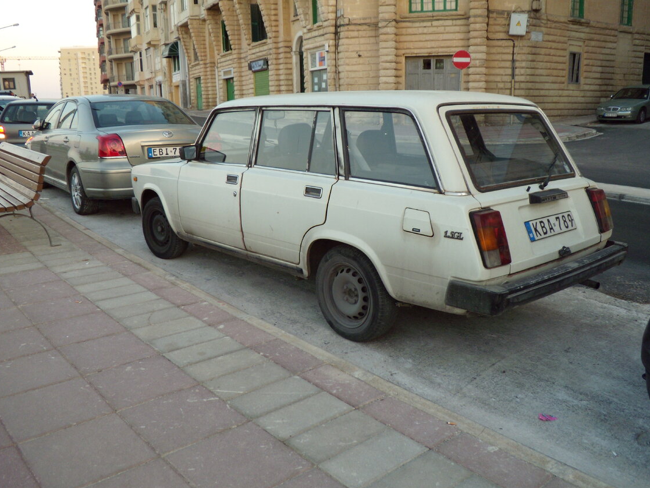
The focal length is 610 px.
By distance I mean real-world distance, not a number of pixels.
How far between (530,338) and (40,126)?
28.4 feet

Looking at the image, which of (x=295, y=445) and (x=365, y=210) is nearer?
(x=295, y=445)

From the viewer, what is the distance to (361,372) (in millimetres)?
3680

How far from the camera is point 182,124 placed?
28.9 feet

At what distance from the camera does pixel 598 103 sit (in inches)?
1158

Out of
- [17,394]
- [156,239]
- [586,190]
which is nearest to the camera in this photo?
[17,394]

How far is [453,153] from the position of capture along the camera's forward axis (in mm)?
3749

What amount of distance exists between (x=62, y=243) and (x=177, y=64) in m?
48.8

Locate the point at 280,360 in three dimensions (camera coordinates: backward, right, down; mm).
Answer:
(-3868, -281, 729)

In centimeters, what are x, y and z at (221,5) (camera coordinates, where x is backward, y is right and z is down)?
(-3779, -638, -1469)

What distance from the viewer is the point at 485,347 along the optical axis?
4.28m

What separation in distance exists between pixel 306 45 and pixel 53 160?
21.6 m

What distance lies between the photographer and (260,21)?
117 ft

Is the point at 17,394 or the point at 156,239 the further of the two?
the point at 156,239

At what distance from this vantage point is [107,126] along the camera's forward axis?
856 cm

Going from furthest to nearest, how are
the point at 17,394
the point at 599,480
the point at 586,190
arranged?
1. the point at 586,190
2. the point at 17,394
3. the point at 599,480

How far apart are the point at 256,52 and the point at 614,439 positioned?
34.8 metres

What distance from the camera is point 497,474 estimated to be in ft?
8.85

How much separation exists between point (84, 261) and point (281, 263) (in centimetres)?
265

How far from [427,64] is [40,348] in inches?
932

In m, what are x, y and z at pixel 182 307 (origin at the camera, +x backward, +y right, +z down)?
(-4.86, -1.13, 0.50)

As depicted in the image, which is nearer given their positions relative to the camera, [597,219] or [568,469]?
[568,469]

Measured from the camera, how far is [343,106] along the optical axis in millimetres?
4343
